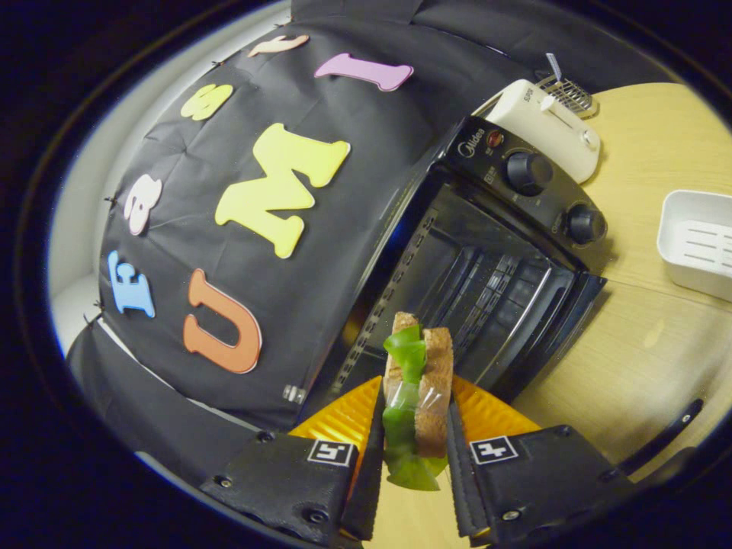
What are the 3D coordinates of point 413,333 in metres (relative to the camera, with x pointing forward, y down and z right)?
(0.123, 0.035, 0.024)

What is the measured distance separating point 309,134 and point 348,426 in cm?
68.7

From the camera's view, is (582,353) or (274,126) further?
(274,126)

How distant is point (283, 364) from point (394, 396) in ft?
2.17

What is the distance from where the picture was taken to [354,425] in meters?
0.08

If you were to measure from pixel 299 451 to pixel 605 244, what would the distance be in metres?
0.30

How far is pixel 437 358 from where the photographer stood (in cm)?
11.3

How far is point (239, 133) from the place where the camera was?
0.55 m

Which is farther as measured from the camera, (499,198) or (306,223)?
(306,223)

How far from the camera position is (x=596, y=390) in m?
0.11

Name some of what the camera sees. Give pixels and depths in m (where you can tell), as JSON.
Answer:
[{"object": "sandwich", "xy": [418, 381], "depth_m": 0.107}, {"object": "open oven", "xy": [492, 266]}]

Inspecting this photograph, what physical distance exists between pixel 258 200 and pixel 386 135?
38.3 centimetres

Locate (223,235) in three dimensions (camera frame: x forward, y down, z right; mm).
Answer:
(606, -126, -411)

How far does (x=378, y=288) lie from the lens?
143 mm

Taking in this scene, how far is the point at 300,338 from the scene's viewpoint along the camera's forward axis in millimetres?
641

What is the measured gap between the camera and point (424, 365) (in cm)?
11.1

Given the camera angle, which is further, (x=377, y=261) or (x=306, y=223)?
(x=306, y=223)

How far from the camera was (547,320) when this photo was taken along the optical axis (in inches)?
6.38
